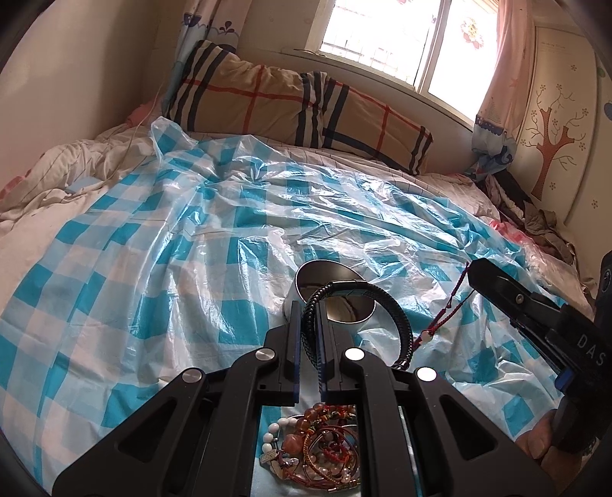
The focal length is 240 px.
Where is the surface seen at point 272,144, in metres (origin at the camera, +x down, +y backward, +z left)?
(-0.383, -0.800, 0.114)

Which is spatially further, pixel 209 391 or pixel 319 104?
pixel 319 104

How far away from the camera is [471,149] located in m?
1.11

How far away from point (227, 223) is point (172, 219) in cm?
9.6

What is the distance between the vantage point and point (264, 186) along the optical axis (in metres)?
0.56

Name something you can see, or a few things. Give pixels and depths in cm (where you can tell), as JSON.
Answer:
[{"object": "bed", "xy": [95, 267]}, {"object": "thin red string bracelet", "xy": [439, 325]}, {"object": "round metal tin", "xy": [317, 273], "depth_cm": 29.3}, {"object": "crinkled blue-and-white checked plastic sheet", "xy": [214, 237], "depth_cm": 32.7}, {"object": "black braided bracelet", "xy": [397, 317]}, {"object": "bright window", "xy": [386, 34]}]

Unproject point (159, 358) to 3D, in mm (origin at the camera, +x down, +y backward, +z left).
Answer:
(99, -168, 131)

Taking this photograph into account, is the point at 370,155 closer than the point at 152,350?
No

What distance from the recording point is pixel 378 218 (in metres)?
0.55

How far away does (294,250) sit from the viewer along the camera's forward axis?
356 millimetres

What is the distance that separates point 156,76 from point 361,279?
49.15 inches

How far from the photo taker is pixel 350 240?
408 mm

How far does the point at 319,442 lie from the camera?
143 millimetres

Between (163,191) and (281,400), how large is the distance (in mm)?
424

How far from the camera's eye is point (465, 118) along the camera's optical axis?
1.07m

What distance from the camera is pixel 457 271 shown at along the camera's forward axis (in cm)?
41.7

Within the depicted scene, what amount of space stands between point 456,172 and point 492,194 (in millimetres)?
268

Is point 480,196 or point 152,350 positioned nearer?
point 152,350
